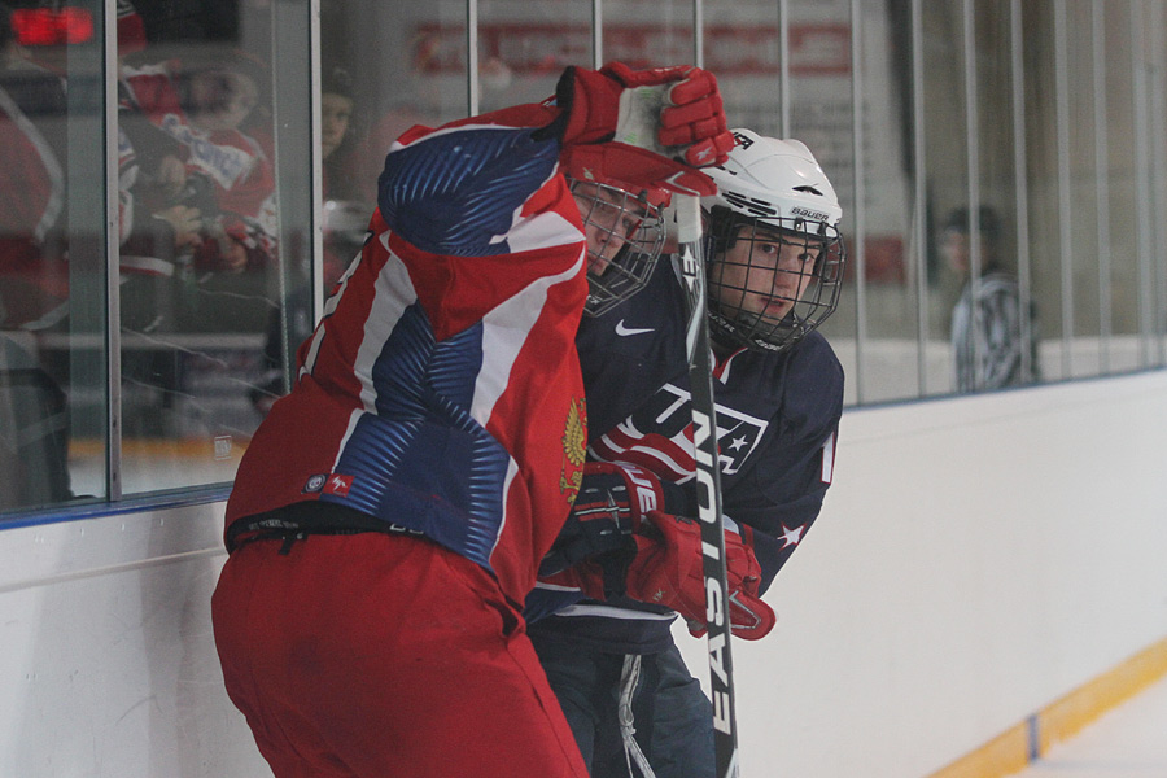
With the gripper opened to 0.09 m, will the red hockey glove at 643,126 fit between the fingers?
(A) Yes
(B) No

B

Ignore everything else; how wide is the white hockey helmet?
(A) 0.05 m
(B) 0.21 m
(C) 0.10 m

B

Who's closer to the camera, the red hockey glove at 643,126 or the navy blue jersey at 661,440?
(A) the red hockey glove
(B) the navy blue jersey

A

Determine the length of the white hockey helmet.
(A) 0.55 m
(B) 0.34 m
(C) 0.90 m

B

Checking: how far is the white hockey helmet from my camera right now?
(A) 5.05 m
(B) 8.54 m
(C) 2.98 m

C

